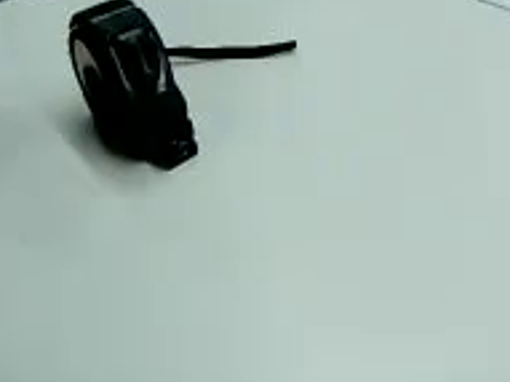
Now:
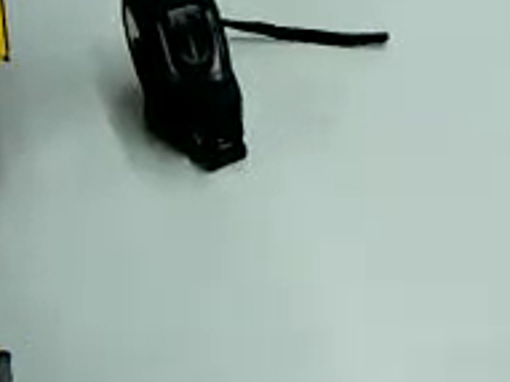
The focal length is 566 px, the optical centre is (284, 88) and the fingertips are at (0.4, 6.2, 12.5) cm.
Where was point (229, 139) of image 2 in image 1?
[183, 139]
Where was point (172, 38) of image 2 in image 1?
[124, 58]
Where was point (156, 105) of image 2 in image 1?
[107, 123]
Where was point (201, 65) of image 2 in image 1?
[151, 77]
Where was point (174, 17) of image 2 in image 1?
[125, 39]
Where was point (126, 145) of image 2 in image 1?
[86, 160]
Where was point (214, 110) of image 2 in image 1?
[165, 116]
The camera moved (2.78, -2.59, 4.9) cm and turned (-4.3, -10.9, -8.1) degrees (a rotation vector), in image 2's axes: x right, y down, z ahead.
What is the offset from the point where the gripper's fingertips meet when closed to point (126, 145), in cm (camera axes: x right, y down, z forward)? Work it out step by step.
Same point in image 1: (86, 160)
Lens distortion: too large to triangulate
Estimated depth ≈ 31.0 cm
Right of the camera ≈ -8.9 cm
Down from the camera ≈ 3.3 cm
Offset = (right, down, depth) − fingertips = (-8.9, 3.3, 31.0) − (0.4, 6.2, 12.5) = (-9.3, -2.9, 18.5) cm
Would the fingertips close on that exact spot? no
